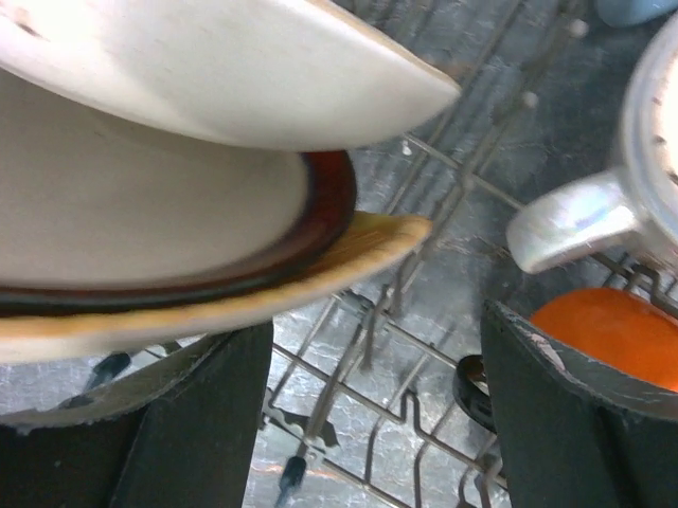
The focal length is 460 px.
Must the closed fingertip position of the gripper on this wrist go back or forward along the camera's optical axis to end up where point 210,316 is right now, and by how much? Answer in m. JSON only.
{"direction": "back", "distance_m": 0.050}

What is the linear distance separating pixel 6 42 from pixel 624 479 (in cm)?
10.3

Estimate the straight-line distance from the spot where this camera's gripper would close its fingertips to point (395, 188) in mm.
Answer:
130

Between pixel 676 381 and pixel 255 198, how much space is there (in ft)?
0.492

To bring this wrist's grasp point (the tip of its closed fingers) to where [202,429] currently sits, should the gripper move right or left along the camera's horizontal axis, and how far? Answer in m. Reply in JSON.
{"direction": "left", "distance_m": 0.039}

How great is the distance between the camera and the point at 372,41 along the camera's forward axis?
77 mm

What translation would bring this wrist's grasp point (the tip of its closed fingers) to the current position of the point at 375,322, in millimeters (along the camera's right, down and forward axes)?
(11, 23, 131)

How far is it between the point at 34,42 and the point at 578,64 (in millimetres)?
255

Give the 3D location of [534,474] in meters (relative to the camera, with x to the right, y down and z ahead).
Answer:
(0.042, 0.048, 0.094)

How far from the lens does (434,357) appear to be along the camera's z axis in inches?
10.99

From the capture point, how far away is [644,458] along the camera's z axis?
0.176 ft

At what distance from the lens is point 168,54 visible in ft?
0.219

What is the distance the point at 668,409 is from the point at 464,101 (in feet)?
0.717

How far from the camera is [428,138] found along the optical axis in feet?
0.838

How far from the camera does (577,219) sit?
140 mm

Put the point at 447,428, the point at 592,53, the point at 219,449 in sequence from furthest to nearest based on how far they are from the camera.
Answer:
the point at 447,428 > the point at 592,53 > the point at 219,449

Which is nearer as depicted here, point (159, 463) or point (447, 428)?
point (159, 463)

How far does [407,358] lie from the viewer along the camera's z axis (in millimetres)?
282

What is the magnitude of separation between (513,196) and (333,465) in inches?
8.12

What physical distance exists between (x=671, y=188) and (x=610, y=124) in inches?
6.13

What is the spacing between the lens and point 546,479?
87 mm

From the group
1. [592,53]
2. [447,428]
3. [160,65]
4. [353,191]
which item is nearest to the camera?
[160,65]

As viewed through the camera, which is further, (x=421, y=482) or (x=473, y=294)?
(x=421, y=482)

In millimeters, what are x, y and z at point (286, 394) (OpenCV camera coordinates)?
(-33, 91, 300)

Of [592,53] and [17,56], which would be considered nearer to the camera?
[17,56]

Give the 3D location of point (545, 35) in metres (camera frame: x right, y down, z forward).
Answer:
(0.112, -0.118, 0.237)

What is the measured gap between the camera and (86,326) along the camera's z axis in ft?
0.277
